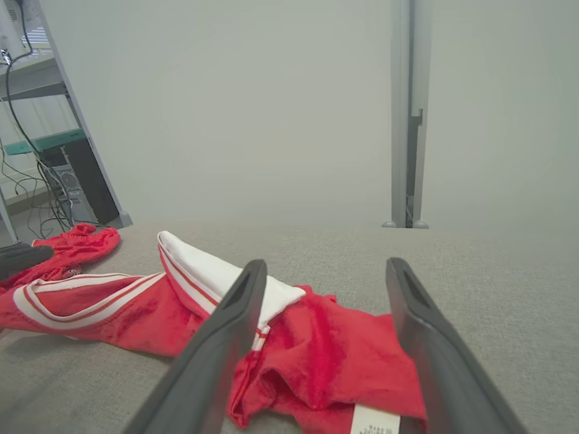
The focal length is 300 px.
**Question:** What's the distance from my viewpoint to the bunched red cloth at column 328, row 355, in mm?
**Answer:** Looks like 183 millimetres.

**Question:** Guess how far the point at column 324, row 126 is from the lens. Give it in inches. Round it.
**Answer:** Roughly 28 inches.

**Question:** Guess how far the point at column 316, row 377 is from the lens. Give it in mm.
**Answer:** The point at column 316, row 377 sits about 171 millimetres away.

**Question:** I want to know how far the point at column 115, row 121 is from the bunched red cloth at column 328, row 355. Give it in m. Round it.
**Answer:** They're about 1.02 metres apart.

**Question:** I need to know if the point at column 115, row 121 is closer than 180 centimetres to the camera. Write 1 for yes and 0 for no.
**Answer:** 1

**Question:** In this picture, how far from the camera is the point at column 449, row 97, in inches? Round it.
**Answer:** Its depth is about 23 inches.

